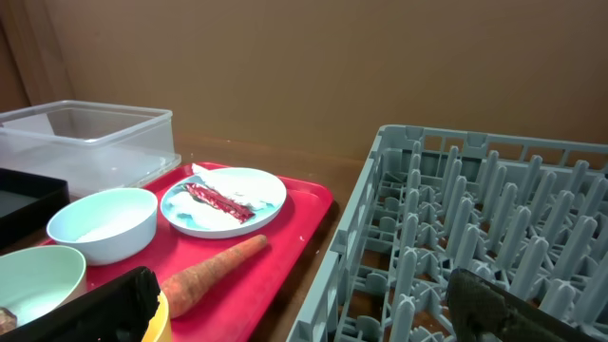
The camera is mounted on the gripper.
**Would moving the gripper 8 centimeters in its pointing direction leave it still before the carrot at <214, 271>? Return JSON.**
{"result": true}

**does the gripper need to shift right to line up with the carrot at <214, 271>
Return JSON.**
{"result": false}

